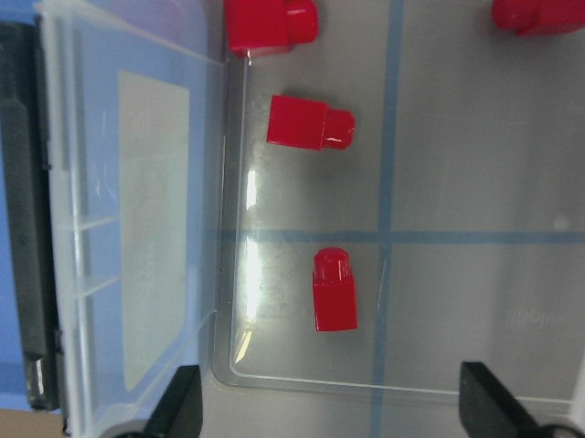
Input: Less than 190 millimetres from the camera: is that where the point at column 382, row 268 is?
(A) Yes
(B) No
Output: B
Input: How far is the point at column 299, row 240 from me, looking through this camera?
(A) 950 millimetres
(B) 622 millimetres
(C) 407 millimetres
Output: C
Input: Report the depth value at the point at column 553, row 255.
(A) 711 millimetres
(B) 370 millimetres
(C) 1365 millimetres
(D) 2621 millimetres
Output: B
